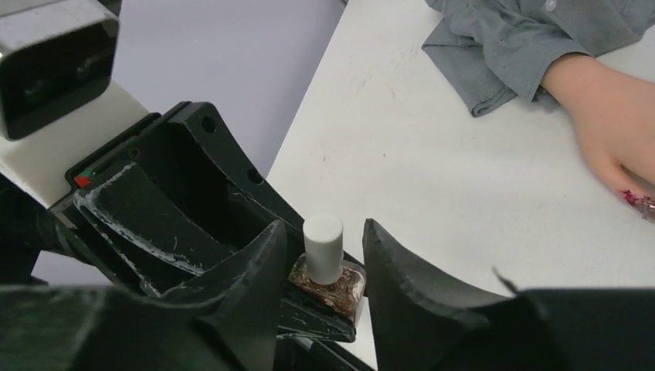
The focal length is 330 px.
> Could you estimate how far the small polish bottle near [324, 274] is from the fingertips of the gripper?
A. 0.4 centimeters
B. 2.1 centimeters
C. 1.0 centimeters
B
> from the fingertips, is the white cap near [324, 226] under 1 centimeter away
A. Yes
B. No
B
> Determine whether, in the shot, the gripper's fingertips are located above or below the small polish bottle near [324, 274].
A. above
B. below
A
